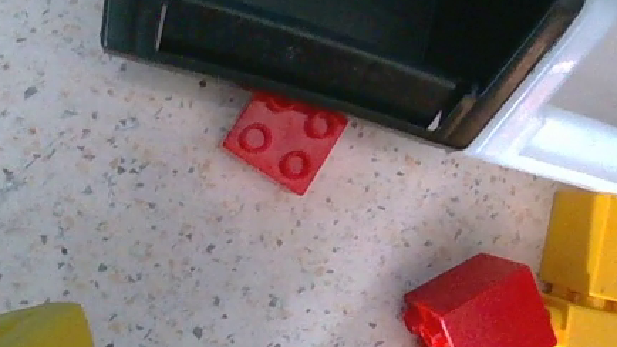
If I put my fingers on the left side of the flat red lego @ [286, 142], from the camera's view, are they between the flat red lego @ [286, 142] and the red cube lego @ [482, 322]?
no
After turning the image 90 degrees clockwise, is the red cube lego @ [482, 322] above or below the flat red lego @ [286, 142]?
below
